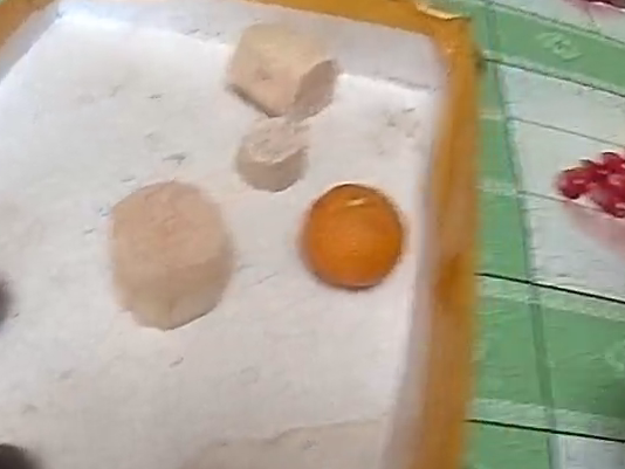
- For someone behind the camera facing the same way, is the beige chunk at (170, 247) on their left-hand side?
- yes
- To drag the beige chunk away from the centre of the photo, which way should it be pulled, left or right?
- left
